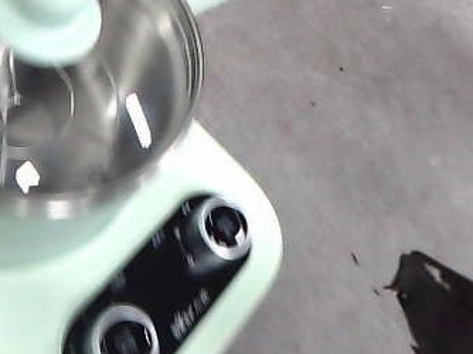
1. Is the lid knob at (44, 0) inside 30 centimetres of the manipulator's finger tips? Write 1 for yes and 0 for no.
1
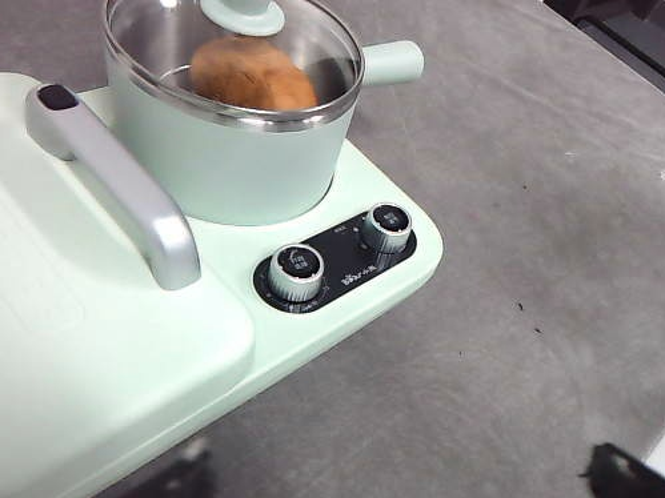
2. Is the orange-brown potato at (251, 75) inside 20 centimetres of the manipulator's finger tips? Write 1 for yes and 0 for no.
0
